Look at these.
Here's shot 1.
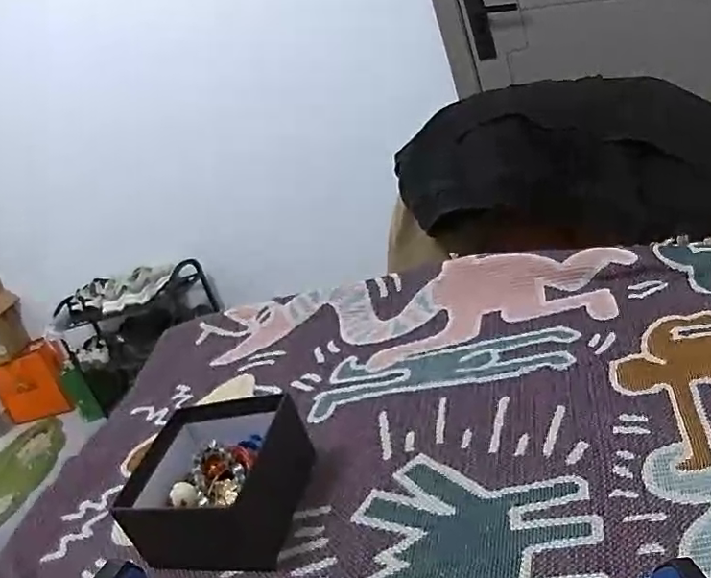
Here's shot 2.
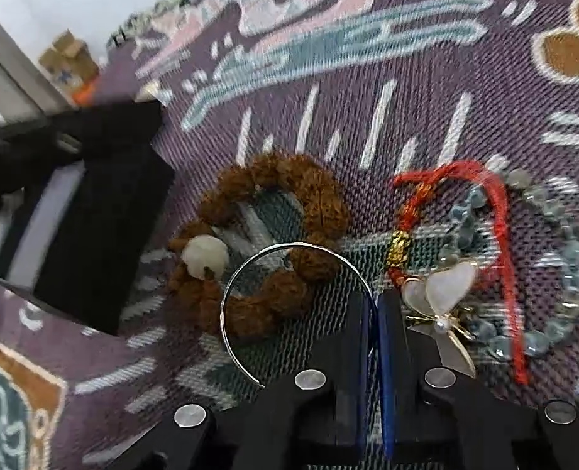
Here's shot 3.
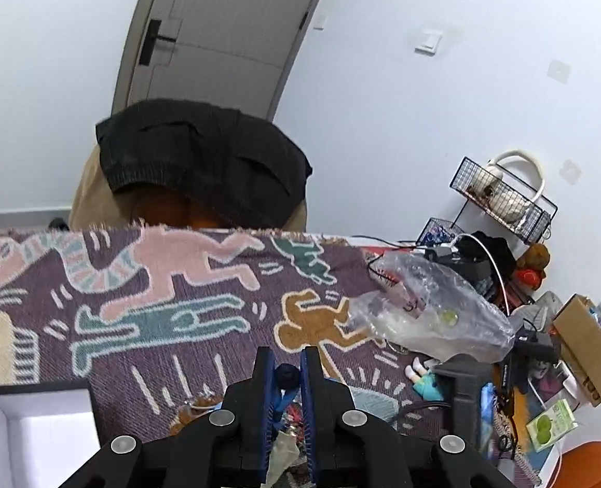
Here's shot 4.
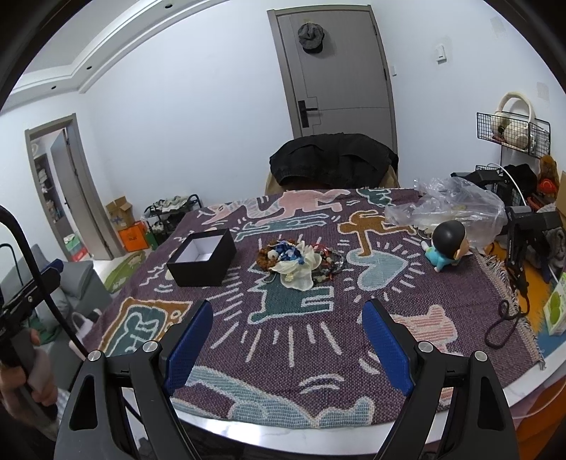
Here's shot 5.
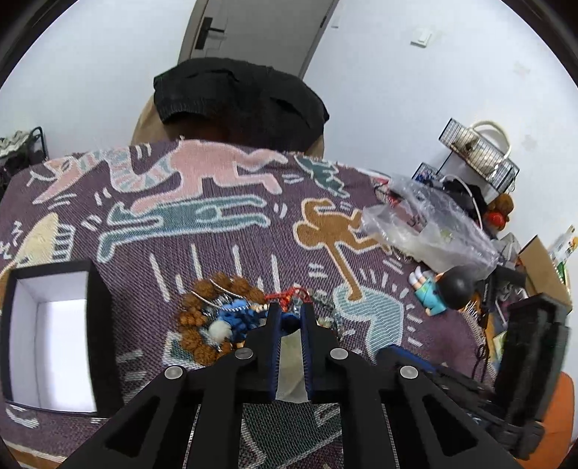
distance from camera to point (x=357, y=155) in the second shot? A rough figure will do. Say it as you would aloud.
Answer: Eighteen centimetres.
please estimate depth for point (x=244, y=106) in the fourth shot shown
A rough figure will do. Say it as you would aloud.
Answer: One hundred fifty-five centimetres.
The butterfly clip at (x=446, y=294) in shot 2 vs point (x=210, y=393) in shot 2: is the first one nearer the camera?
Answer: Yes.
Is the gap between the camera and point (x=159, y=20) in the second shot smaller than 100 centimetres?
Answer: Yes.
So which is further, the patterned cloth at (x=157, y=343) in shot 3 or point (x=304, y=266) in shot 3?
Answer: Point (x=304, y=266) in shot 3.
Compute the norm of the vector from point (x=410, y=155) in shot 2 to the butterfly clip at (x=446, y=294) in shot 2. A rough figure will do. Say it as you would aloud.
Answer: Eight centimetres.
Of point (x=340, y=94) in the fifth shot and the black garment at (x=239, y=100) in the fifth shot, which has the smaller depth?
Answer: The black garment at (x=239, y=100) in the fifth shot.
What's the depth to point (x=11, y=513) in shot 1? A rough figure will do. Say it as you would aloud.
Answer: One hundred eighty-six centimetres.
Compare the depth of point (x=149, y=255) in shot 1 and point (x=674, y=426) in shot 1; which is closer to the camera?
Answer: Point (x=674, y=426) in shot 1.
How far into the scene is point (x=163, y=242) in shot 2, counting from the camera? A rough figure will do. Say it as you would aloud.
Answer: Twenty-two centimetres.
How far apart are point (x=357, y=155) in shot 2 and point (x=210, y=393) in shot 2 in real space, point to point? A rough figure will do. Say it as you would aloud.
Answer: Thirteen centimetres.
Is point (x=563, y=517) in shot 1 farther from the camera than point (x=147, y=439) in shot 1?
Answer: No.
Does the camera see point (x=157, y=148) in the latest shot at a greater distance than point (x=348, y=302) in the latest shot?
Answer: Yes.
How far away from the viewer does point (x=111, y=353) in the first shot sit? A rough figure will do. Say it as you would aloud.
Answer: Two hundred thirteen centimetres.
